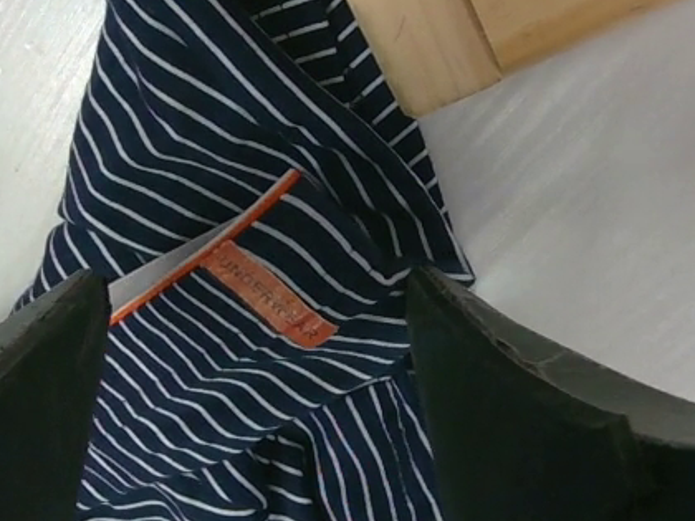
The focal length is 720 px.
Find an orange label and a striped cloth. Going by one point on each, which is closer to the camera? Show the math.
Orange label: pixel (232, 267), depth ≈ 14.6 cm
Striped cloth: pixel (257, 490), depth ≈ 18.5 cm
Compare the depths: 14.6 < 18.5
Closer: orange label
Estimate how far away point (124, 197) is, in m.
0.17
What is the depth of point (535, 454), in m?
0.08
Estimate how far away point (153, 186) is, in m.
0.17
